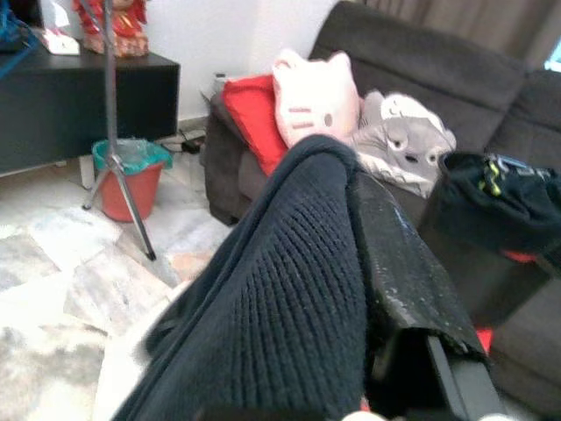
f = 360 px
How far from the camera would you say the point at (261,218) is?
Relative to the camera, the point at (261,218) sits at a depth of 0.081 m.
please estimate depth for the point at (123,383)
The range from the camera to the point at (123,383) is 0.928 m.
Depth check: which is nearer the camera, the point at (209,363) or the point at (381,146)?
Measured from the camera, the closer of the point at (209,363) and the point at (381,146) is the point at (209,363).
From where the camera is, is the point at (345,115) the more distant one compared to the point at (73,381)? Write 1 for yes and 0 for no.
1
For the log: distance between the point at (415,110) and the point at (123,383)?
The vector from the point at (415,110) to the point at (123,383) has a length of 1.239 m.
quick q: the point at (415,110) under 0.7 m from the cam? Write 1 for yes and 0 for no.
0
